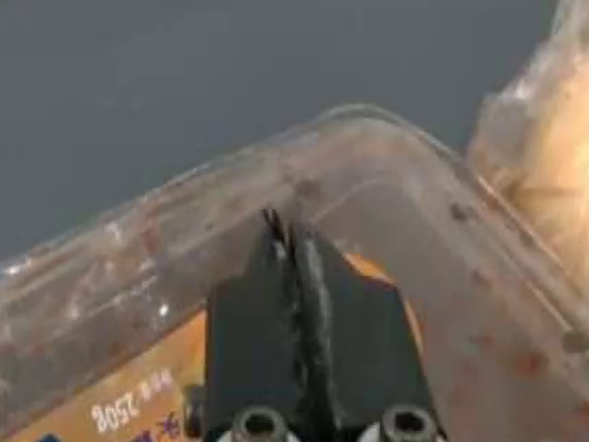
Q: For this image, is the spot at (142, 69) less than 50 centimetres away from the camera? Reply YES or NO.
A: YES
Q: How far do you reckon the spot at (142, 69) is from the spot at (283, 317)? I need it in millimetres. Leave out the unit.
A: 130
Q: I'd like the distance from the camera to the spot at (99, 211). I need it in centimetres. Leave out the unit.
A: 18.7
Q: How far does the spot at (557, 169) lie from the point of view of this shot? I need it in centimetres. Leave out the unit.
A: 15.6
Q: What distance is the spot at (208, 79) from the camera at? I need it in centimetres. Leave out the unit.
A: 22.4
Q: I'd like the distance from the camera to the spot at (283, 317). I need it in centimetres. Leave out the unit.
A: 11.6
